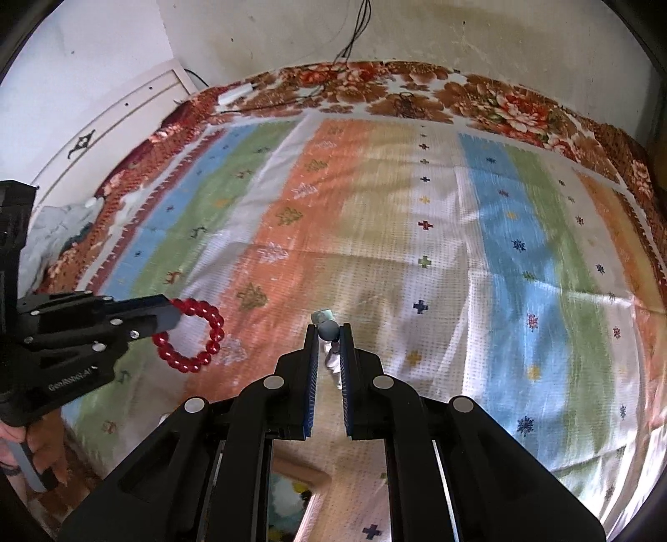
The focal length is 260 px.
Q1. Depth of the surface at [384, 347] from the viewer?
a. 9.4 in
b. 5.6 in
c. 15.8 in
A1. a.

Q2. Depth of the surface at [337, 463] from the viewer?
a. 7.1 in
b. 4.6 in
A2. a.

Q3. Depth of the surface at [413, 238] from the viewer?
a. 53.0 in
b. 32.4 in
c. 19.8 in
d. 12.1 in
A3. d.

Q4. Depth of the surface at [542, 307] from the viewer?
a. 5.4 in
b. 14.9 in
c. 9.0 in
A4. c.

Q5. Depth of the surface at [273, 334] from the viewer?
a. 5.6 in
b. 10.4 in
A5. b.

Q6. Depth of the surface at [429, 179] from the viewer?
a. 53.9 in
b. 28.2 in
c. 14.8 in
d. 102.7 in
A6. c.

